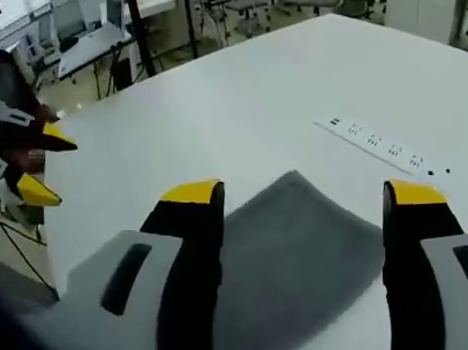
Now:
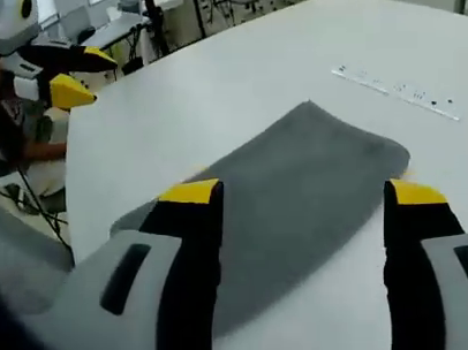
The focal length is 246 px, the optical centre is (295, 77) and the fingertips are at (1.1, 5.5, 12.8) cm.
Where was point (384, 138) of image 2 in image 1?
[372, 225]
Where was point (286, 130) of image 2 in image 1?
[272, 204]
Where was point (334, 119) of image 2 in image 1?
[321, 195]
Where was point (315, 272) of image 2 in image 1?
[304, 346]
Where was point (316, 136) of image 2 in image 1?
[299, 214]
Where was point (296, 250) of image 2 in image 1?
[287, 325]
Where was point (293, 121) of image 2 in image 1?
[279, 194]
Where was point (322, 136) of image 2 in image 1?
[306, 215]
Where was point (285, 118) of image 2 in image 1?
[270, 188]
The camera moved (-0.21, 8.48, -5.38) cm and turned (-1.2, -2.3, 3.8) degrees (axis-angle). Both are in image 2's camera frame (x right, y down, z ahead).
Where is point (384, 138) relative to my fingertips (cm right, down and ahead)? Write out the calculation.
In image 1: (372, 225)
Lens distortion: too large to triangulate
Depth ≈ 29.3 cm
Right of the camera ≈ 11.3 cm
Down from the camera ≈ 7.9 cm
From the fingertips = (right, down, depth) − fingertips = (11.3, 7.9, 29.3) − (1.1, 5.5, 12.8) = (10.2, 2.4, 16.5) cm
Would closing now pinch that exact spot? no
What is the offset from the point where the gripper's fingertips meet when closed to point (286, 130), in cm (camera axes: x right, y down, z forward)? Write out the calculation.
In image 1: (272, 204)
Lens distortion: too large to triangulate
Depth ≈ 35.6 cm
Right of the camera ≈ -1.4 cm
Down from the camera ≈ 7.9 cm
From the fingertips = (right, down, depth) − fingertips = (-1.4, 7.9, 35.6) − (1.1, 5.5, 12.8) = (-2.5, 2.4, 22.8) cm
Would closing now pinch that exact spot? no
